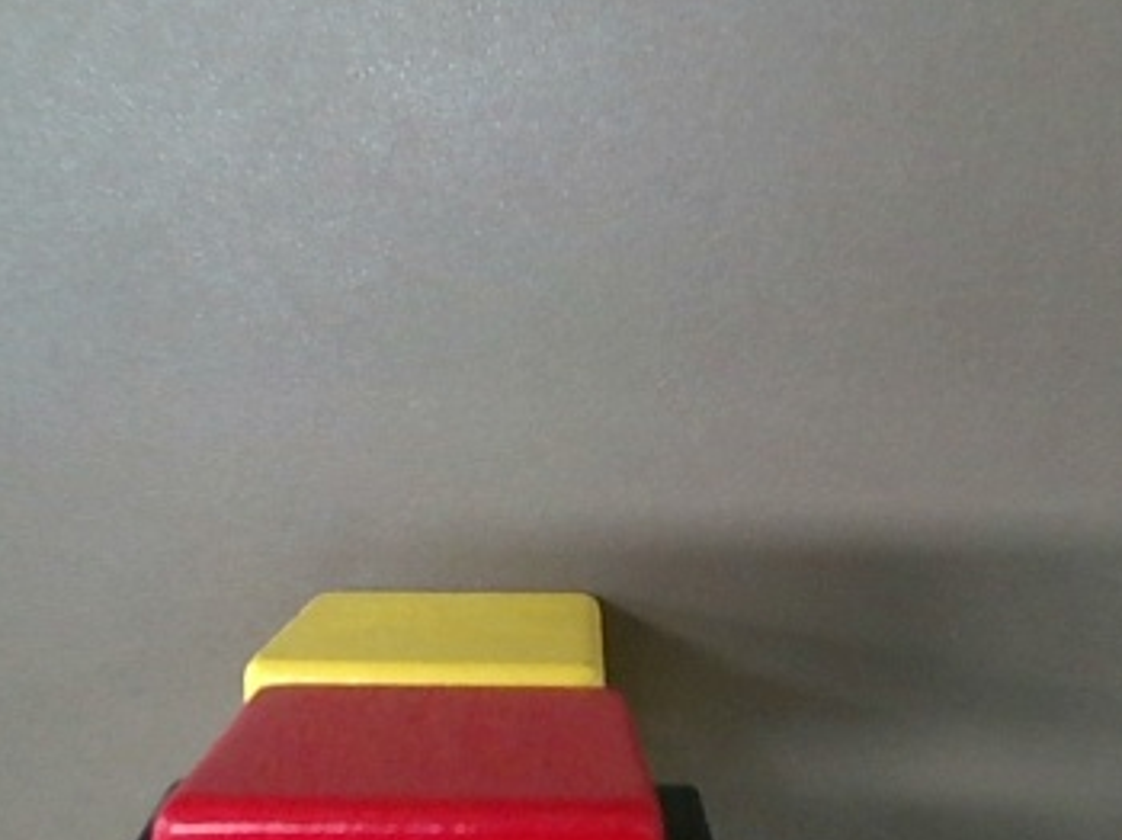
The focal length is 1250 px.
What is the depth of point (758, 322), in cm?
21.1
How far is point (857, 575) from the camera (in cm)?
21.3
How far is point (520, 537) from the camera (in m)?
0.216
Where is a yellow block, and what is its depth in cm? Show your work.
Location: (354, 636)
Endpoints: (269, 646), (602, 634)
Size in pixels = sqrt((602 - 269)^2 + (646 - 634)^2) = 333 px
Physical size: about 4.9 cm
Depth = focal length * physical size / size in pixels = 1250 * 4.9 / 333 = 18.4 cm
